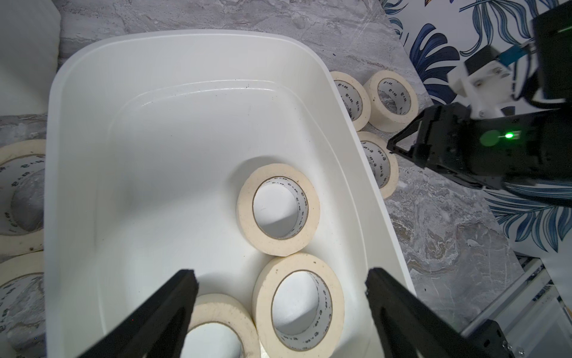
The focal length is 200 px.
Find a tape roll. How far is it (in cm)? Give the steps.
Pixel: (314, 342)
Opposite edges: (252, 305), (344, 305)
Size in the image = 344 - 252 = 92 px
True size: about 11.8 cm
Distance from the camera = focal length * true size / size in the image = 200 * 11.8 / 92 = 25.7 cm
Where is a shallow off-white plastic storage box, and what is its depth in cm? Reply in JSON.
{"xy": [175, 109], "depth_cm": 30.8}
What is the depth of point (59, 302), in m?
0.16
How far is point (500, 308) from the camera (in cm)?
36.4
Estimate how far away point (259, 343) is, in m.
0.23
